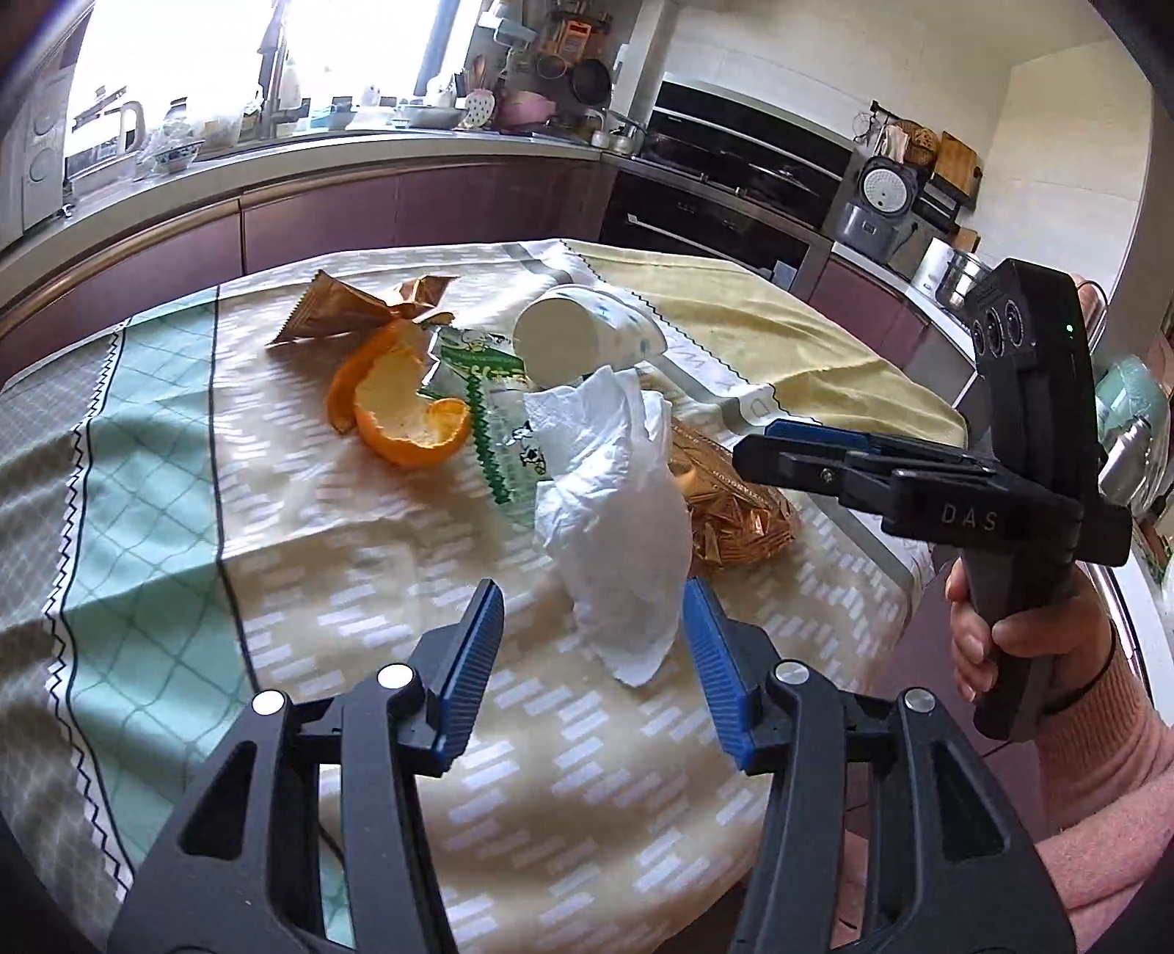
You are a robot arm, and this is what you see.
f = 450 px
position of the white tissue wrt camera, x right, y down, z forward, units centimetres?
(0.5, 1.1, 13.6)
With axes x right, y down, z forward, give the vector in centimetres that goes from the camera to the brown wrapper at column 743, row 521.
(6.4, 2.0, 18.3)
